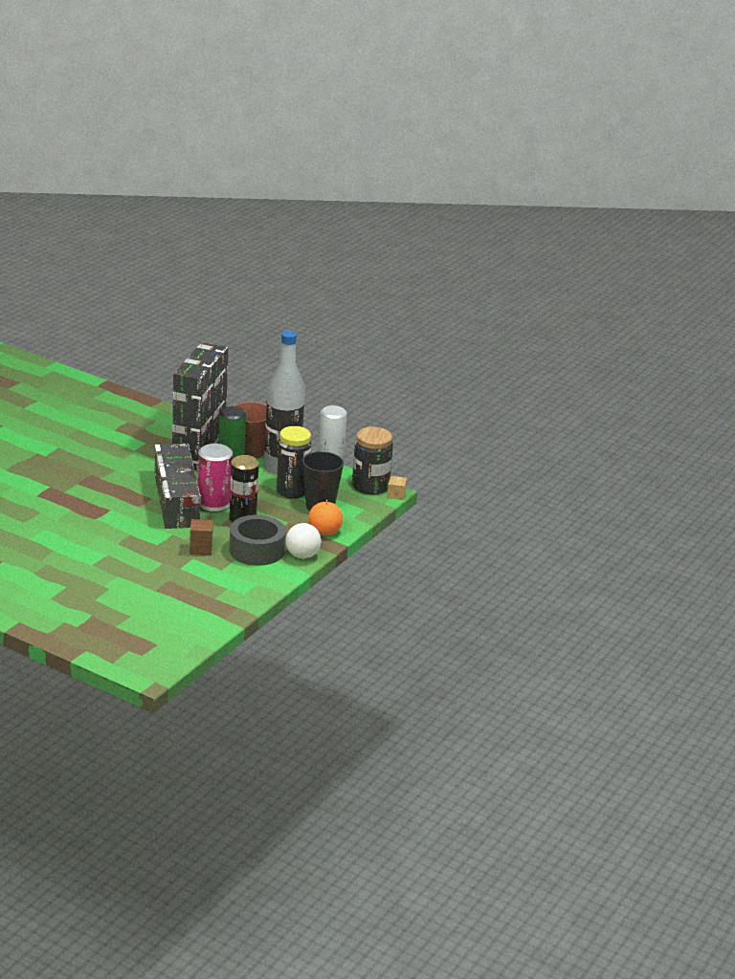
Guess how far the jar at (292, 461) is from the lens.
12 feet
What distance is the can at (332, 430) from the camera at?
12 feet
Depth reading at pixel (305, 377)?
19 feet
